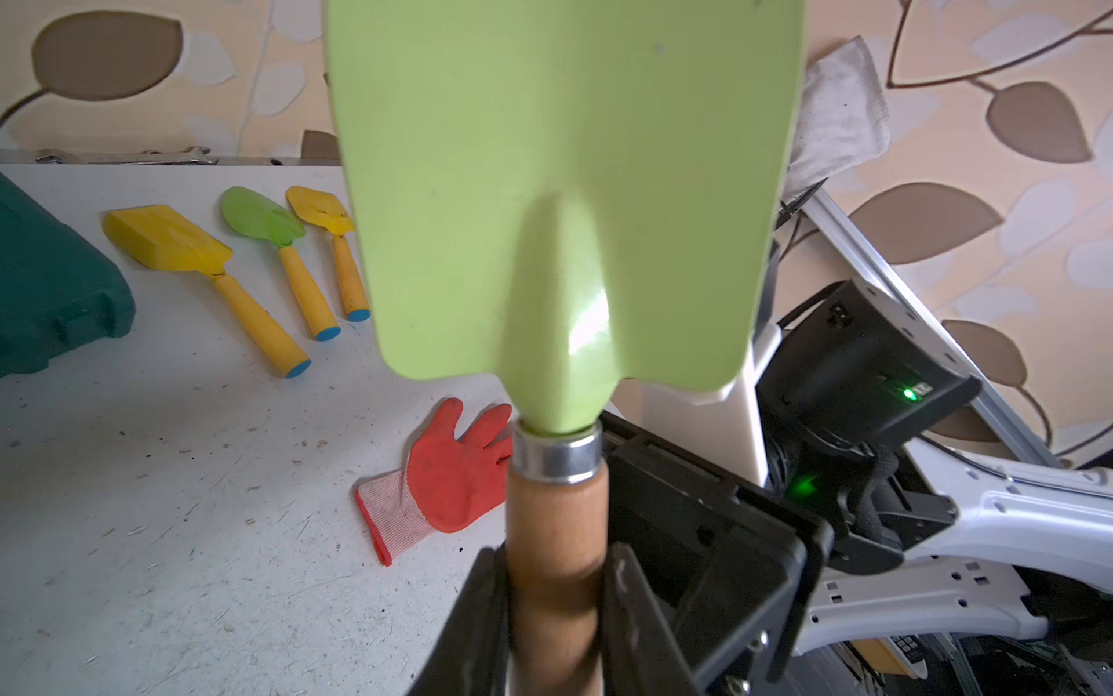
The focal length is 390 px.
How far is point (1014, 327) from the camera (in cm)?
47.7
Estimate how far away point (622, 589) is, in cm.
7.5
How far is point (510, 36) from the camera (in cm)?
5.3
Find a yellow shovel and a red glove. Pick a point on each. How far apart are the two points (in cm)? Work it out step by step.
Yellow shovel: at (152, 233), depth ~ 34.6 cm
Red glove: at (450, 484), depth ~ 40.2 cm
Difference across the image ~ 33.9 cm
Depth difference = 40.2 - 34.6 = 5.6 cm
Total distance = sqrt(difference across the image**2 + depth difference**2) = sqrt(33.9**2 + 5.6**2) = 34.4 cm
